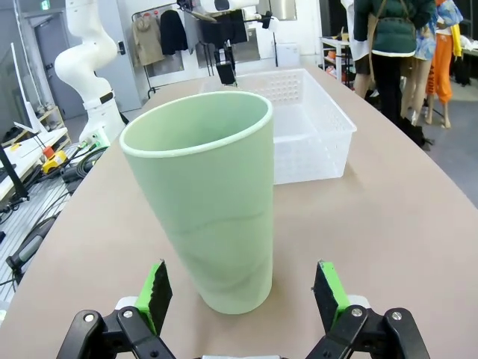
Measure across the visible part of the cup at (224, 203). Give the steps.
True size ≈ 7.0 cm
Edges: (149, 203), (272, 203)
Size in the image = 272 − 149 = 123 px
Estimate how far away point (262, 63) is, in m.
3.820
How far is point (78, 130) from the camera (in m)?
3.661
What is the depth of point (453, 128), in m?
2.149
